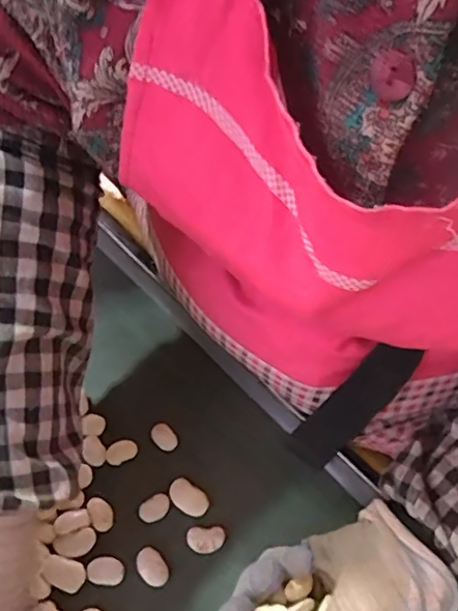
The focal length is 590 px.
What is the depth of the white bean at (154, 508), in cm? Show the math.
Endpoints: (140, 518), (169, 498)
Actual size ≈ 2.5 cm
Size in the image = √((169 - 140)² + (518 - 498)²) = 35 px
Distance = focal length · actual size / size in the image = 590 · 2.5 / 35 = 42.1 cm
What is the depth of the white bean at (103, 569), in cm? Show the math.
Endpoints: (86, 571), (125, 571)
Actual size ≈ 2.6 cm
Size in the image = 125 - 86 = 39 px
Distance = focal length · actual size / size in the image = 590 · 2.6 / 39 = 39.3 cm
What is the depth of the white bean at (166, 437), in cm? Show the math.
Endpoints: (154, 425), (174, 449)
Actual size ≈ 2.4 cm
Size in the image = √((174 - 154)² + (449 - 425)²) = 31 px
Distance = focal length · actual size / size in the image = 590 · 2.4 / 31 = 45.7 cm
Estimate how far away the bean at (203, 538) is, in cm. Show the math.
Endpoints: (186, 540), (225, 540)
Actual size ≈ 2.7 cm
Size in the image = 225 - 186 = 39 px
Distance = focal length · actual size / size in the image = 590 · 2.7 / 39 = 40.8 cm
